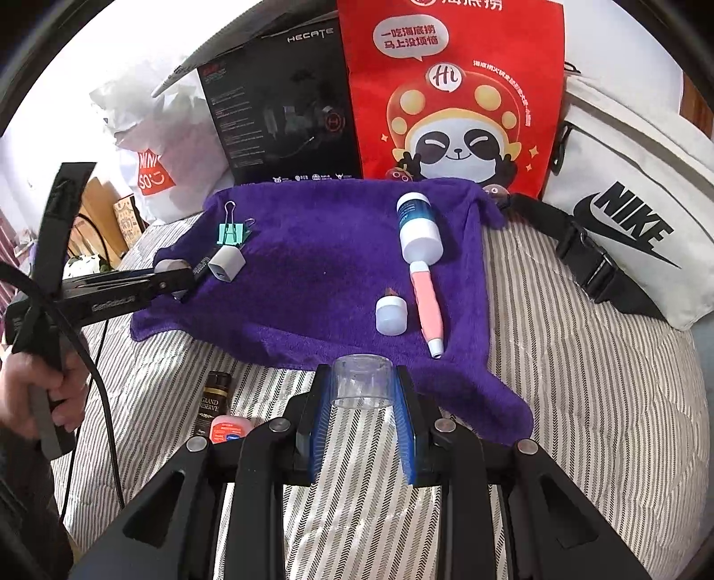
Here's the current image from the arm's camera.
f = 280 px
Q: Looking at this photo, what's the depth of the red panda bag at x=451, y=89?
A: 8.0 inches
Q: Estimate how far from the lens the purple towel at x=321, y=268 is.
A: 10.2 inches
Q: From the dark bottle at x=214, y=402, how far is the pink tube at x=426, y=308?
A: 7.1 inches
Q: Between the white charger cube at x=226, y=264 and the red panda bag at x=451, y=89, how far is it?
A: 11.4 inches
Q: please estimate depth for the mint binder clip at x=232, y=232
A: 11.7 inches
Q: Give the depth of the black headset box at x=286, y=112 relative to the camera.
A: 10.8 inches
